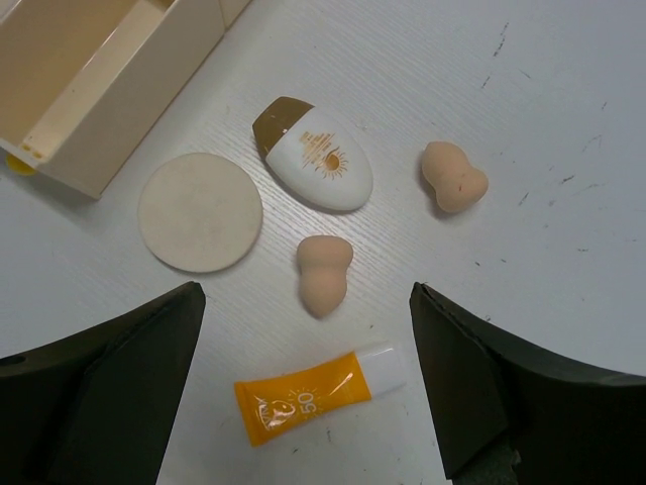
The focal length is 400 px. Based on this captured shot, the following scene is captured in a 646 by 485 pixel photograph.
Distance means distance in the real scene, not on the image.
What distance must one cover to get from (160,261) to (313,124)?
0.489ft

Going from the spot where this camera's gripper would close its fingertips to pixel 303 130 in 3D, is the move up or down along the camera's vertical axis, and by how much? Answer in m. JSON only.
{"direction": "up", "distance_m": 0.101}

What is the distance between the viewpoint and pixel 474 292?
308 millimetres

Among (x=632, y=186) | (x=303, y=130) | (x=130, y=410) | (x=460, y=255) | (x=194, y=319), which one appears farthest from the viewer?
(x=632, y=186)

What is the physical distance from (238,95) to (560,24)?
29.2cm

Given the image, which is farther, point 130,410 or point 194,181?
point 194,181

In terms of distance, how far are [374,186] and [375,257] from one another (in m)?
0.06

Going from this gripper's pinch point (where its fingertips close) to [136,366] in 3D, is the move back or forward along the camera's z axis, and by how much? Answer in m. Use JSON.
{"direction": "back", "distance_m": 0.052}

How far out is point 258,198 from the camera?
11.42 inches

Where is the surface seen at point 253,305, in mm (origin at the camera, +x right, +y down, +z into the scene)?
(-51, 42, 290)

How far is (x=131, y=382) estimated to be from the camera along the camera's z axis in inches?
3.75

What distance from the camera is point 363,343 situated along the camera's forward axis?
0.966 ft

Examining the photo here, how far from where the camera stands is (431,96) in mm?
327

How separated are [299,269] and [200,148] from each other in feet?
0.39

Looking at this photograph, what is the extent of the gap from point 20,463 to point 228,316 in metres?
0.22

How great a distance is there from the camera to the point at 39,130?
0.947 feet

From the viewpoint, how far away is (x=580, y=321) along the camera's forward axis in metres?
0.31

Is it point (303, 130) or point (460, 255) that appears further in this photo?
point (460, 255)

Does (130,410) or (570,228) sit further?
(570,228)

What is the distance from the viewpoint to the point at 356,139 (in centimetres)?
31.5

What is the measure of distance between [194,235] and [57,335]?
0.386ft

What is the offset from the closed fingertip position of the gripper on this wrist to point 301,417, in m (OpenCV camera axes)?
(-0.008, 0.096, 0.112)

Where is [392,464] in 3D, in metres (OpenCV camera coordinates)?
(0.050, 0.156, 0.284)

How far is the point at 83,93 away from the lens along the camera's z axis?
295 mm

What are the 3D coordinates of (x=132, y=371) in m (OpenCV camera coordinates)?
(-0.047, 0.030, 0.096)

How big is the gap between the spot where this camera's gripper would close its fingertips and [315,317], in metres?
0.15

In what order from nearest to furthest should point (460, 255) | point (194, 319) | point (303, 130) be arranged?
point (194, 319) < point (303, 130) < point (460, 255)
